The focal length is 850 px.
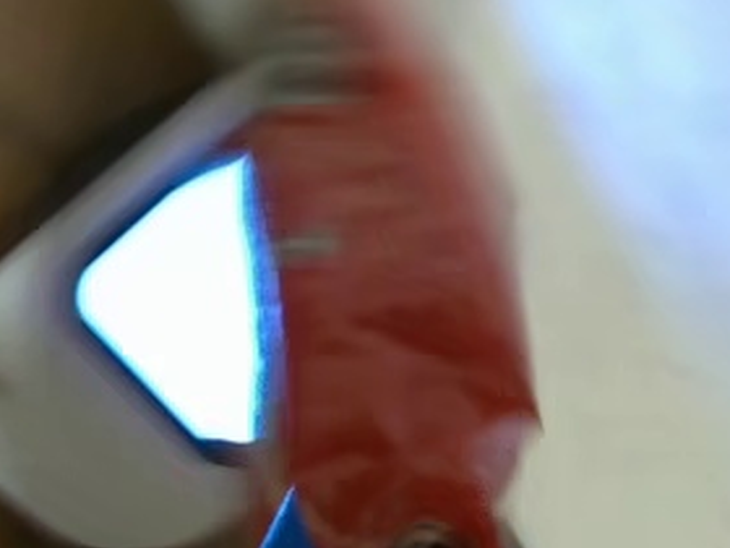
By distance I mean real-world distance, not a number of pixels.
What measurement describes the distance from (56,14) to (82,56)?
0.048ft

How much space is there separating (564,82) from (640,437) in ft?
0.507

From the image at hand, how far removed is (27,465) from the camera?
0.220m

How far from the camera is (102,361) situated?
196 millimetres

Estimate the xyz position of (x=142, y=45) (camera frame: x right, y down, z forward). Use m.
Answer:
(-0.075, -0.077, 0.280)

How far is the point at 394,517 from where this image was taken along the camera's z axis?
8.1cm

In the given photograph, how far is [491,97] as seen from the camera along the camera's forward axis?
0.866 ft

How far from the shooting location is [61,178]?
25.7 centimetres

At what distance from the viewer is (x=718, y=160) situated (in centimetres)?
24.0

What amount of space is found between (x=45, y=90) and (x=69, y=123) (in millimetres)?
12

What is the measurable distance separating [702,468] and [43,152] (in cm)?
26.2

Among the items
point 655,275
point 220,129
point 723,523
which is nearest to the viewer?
point 220,129

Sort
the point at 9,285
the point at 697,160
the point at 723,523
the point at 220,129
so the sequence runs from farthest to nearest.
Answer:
1. the point at 723,523
2. the point at 697,160
3. the point at 220,129
4. the point at 9,285

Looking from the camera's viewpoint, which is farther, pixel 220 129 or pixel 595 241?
pixel 595 241

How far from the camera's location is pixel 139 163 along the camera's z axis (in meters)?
0.197

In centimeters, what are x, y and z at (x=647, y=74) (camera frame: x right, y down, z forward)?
(7.9, -5.6, 23.3)

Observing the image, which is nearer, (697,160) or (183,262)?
(183,262)

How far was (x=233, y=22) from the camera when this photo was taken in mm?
298

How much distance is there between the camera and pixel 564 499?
0.388 metres

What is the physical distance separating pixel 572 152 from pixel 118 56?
0.490 ft

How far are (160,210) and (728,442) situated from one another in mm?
227

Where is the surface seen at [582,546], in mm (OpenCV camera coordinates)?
(102, 128, 402)

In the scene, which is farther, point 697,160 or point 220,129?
point 697,160
